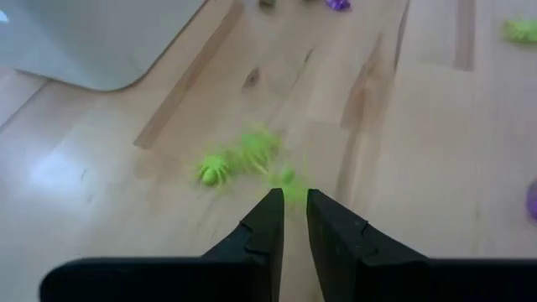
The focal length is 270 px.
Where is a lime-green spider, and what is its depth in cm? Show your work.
Position in the image: (213, 168)
Opposite edges: (197, 170), (230, 170)
Size in the image = 230 - 197 = 33 px
True size: about 1.6 cm
Distance = focal length * true size / size in the image = 270 * 1.6 / 33 = 13.1 cm
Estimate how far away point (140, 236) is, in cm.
12.0
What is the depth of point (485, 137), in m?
0.124
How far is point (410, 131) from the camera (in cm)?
12.9
